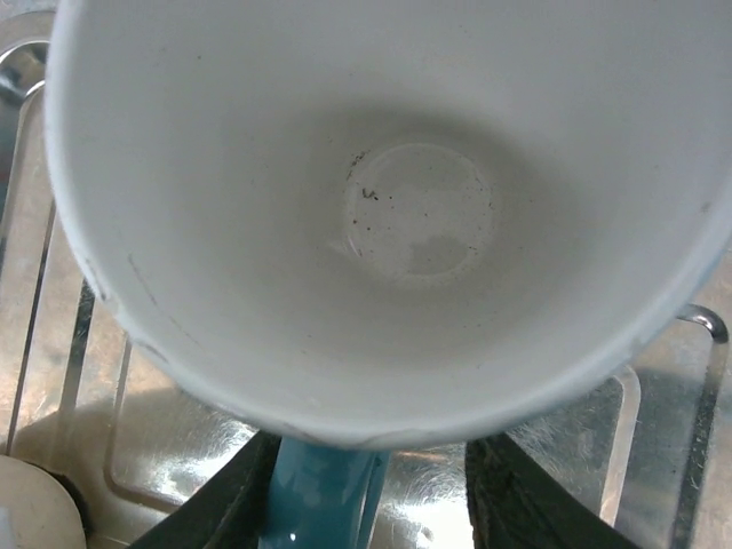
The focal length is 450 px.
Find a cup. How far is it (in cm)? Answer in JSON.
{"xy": [392, 223], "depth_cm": 14.4}
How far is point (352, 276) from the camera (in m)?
0.135
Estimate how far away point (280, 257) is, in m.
0.098
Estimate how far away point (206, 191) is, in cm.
7.9
